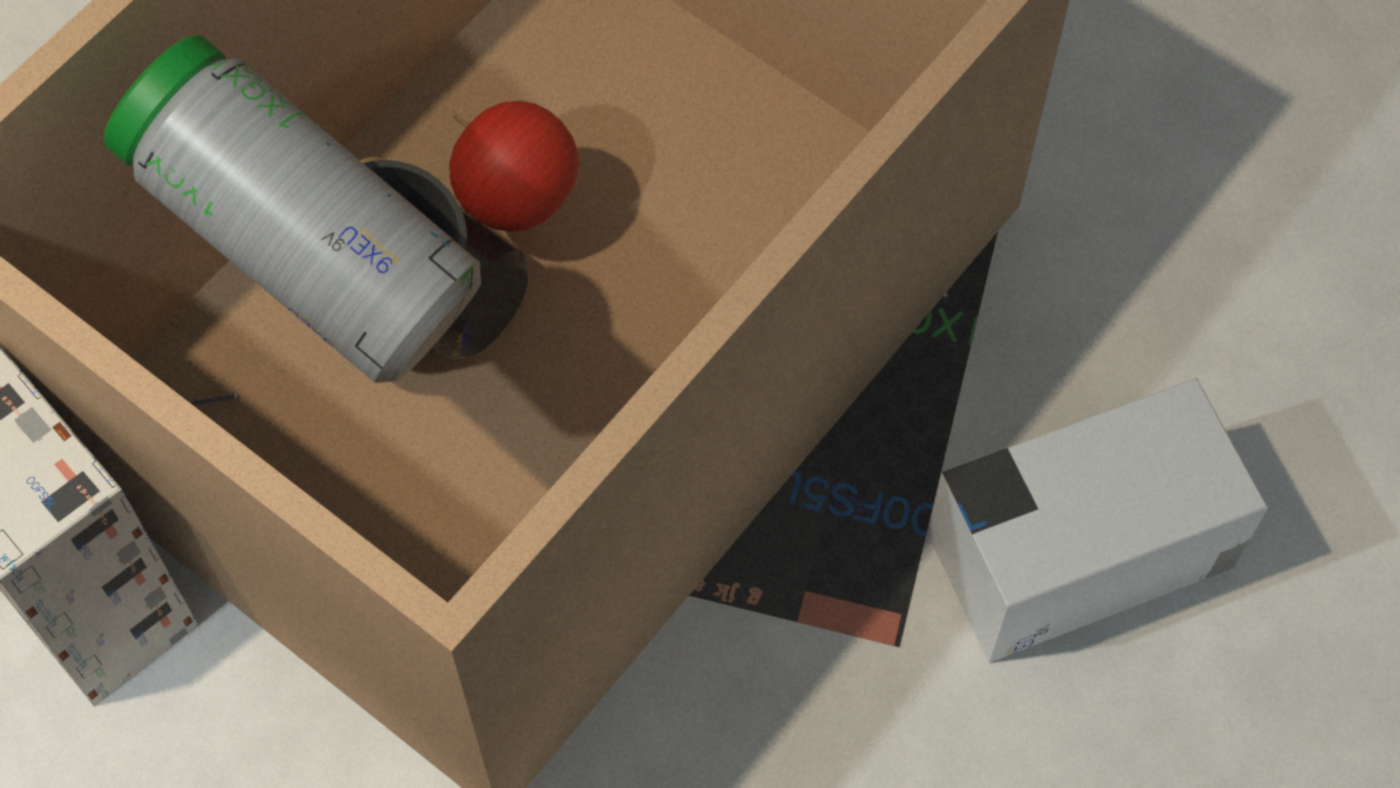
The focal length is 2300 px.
[request] Camera-to-jar at column 292, row 208 range?
A) 9.8 inches B) 35.6 inches C) 18.6 inches
[reply] B
[request] How much distance separates the camera from the bolt at column 213, row 399?
A) 74.1 inches B) 43.3 inches C) 25.3 inches D) 14.8 inches
[reply] B
[request] Point column 215, row 241 — depth?
A) 36.3 inches B) 8.2 inches C) 22.1 inches D) 13.4 inches
[reply] A
[request] Which sits closer to the camera, point column 325, row 760 or point column 599, row 23, in this frame?
A) point column 325, row 760 B) point column 599, row 23
[reply] A
[request] Work out how far the box at column 1093, row 518 is from the camera's viewpoint.
A) 88.7 inches B) 26.3 inches C) 39.4 inches D) 59.1 inches
[reply] C
